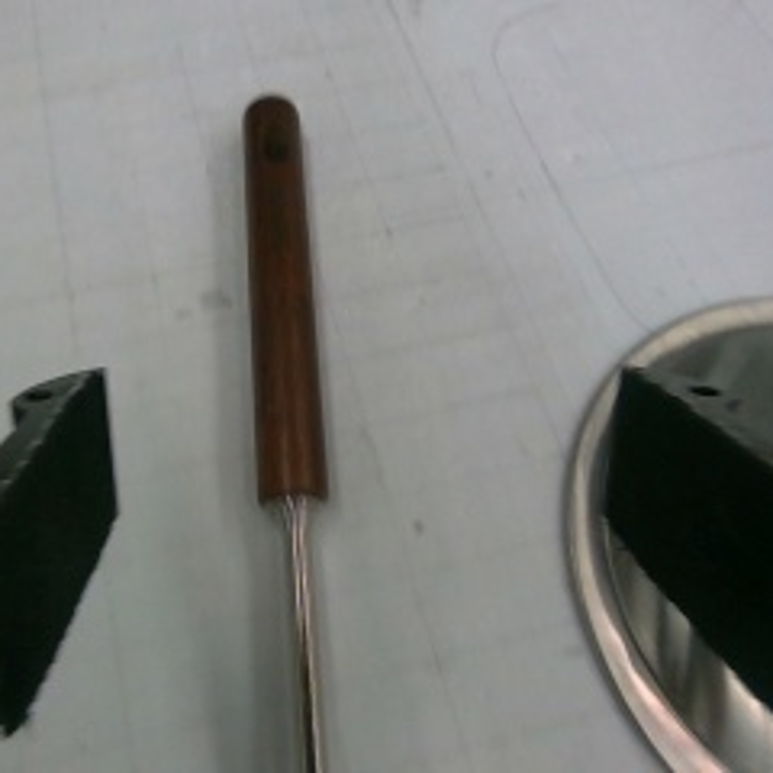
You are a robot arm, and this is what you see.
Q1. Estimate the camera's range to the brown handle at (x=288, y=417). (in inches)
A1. Roughly 6.6 in.

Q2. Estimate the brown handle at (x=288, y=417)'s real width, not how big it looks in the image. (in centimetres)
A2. About 1.5 cm across.

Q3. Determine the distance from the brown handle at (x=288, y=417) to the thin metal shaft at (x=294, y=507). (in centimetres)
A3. About 2.1 cm apart.

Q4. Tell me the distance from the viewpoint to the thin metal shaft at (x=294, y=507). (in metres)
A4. It's 0.166 m away.

